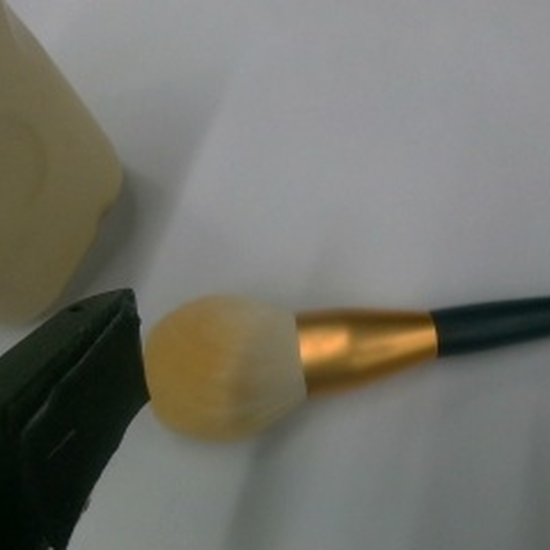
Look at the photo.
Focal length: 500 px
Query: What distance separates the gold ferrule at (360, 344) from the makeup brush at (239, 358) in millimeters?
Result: 39
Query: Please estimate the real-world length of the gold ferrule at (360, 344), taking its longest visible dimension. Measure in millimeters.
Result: 45
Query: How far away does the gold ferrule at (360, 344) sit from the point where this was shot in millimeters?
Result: 160
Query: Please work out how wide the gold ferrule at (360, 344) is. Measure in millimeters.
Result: 22
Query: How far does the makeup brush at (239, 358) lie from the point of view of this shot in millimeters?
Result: 151
